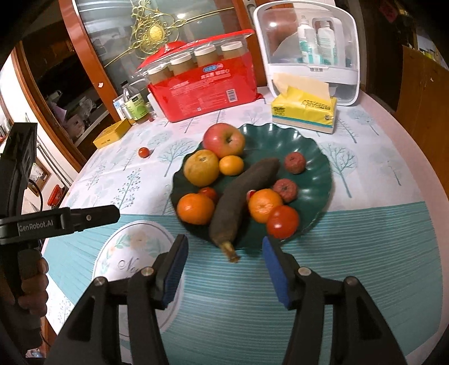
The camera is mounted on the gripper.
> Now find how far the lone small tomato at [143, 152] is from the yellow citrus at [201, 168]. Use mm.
roughly 239 mm
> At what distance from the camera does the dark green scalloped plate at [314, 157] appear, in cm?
roughly 23.0 cm
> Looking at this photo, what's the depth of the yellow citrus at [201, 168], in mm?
roughly 241 mm
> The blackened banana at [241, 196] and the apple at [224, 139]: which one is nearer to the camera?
the blackened banana
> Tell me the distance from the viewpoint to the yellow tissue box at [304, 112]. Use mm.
roughly 281 mm
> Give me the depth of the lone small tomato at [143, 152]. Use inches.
roughly 15.4 in
